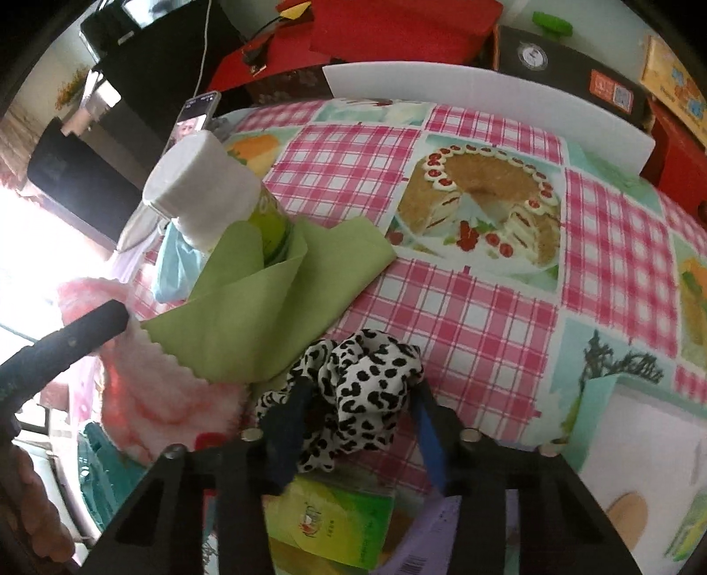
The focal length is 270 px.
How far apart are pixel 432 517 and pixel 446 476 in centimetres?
5.6

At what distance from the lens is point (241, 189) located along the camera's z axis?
0.406 ft

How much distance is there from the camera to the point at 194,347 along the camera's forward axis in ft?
0.407

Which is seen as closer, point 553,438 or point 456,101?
point 553,438

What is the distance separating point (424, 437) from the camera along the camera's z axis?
88 mm

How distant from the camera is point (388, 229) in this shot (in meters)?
0.169

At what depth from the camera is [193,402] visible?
0.402ft

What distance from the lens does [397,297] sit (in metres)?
0.154

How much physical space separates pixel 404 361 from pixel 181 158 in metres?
0.140

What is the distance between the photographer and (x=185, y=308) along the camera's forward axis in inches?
4.95

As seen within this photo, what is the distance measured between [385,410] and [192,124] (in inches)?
15.07

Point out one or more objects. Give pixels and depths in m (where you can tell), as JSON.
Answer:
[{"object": "white tray", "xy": [640, 464]}, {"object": "green packet", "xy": [327, 521], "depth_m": 0.099}, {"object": "white-lidded jar", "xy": [207, 194], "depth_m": 0.108}, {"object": "purple packet", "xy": [423, 544]}, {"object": "green cloth", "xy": [274, 304], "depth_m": 0.141}]

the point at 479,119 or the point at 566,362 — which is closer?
the point at 566,362

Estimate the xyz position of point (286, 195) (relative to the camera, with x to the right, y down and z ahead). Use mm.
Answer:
(-59, -96, 203)

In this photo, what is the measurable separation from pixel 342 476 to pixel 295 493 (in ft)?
0.096

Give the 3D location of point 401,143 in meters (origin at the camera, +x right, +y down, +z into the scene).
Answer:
(0.035, -0.137, 0.189)

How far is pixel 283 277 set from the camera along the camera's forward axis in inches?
5.59

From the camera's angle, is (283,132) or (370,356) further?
(283,132)
